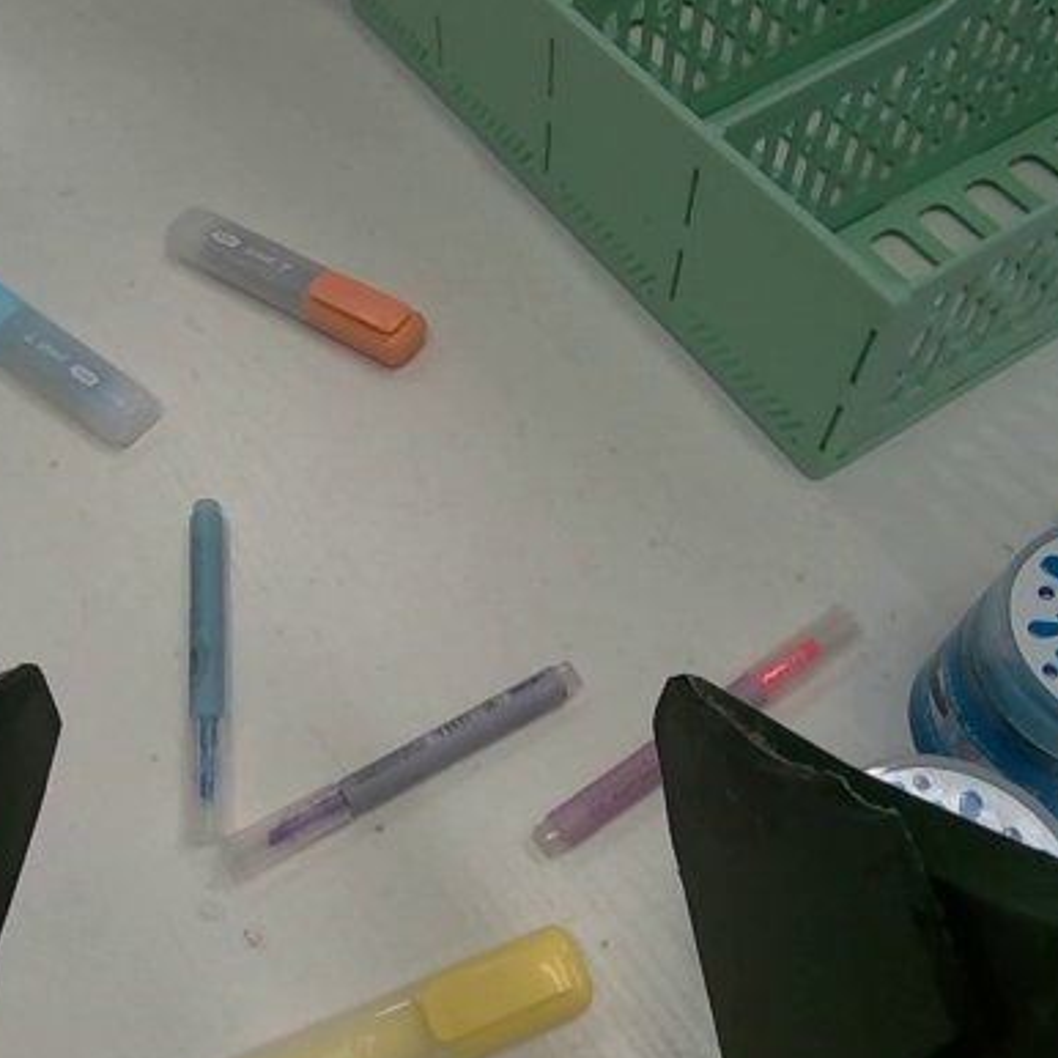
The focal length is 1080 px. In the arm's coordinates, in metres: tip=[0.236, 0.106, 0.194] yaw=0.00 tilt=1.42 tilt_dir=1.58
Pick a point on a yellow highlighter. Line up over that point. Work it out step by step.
Yellow highlighter: pixel (385, 1042)
Going straight down, the gripper lands at: (415, 957)
Gap right in the image ≈ -0.008 m
Gap up in the image ≈ -0.024 m
Image right, in the arm's axes = (cos(yaw), sin(yaw)) = (cos(0.00), sin(0.00)) = (1.000, 0.000)
Image up, in the arm's axes = (-sin(yaw), cos(yaw)) = (0.000, 1.000)
Move = gap right · image right + gap up · image up = -0.008 · (1.000, 0.000) + (-0.024) · (0.000, 1.000) = (-0.008, -0.024) m
Target = tip + move = (0.236, 0.106) + (-0.008, -0.024) = (0.228, 0.082) m
Distance to move = √((-0.008)² + (-0.024)²) = 0.025 m
Already lined up (within 0.02 m)? 0.025 ≥ 0.02, so no
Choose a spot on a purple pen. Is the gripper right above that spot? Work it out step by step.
Purple pen: pixel (398, 771)
Going straight down, the gripper lands at: (415, 957)
Gap right in the image ≈ -0.005 m
Gap up in the image ≈ 0.053 m
Image right, in the arm's axes = (cos(yaw), sin(yaw)) = (cos(0.00), sin(0.00)) = (1.000, 0.000)
Image up, in the arm's axes = (-sin(yaw), cos(yaw)) = (0.000, 1.000)
Move = gap right · image right + gap up · image up = -0.005 · (1.000, 0.000) + 0.053 · (0.000, 1.000) = (-0.005, 0.053) m
Target = tip + move = (0.236, 0.106) + (-0.005, 0.053) = (0.231, 0.159) m
Distance to move = √((-0.005)² + 0.053²) = 0.053 m
Lined up (within 0.02 m)? 0.053 ≥ 0.02, so no
